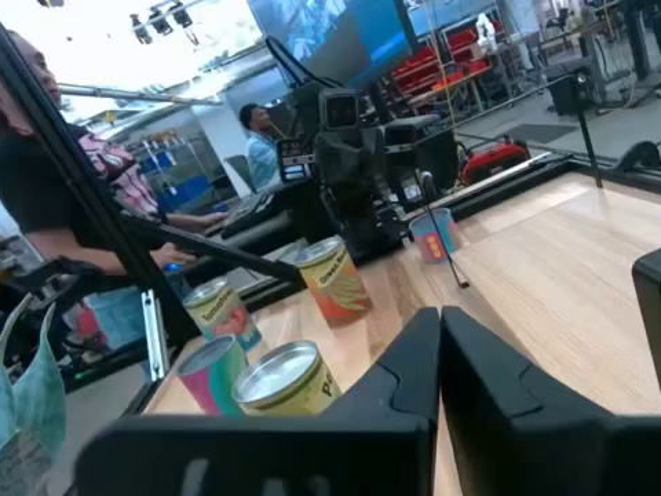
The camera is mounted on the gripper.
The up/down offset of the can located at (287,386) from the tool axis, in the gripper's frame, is 132 millimeters down.
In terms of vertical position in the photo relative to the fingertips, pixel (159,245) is further up.
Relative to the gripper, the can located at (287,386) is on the left.
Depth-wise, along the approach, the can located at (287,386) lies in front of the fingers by 150 millimeters.
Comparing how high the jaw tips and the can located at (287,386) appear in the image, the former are higher.
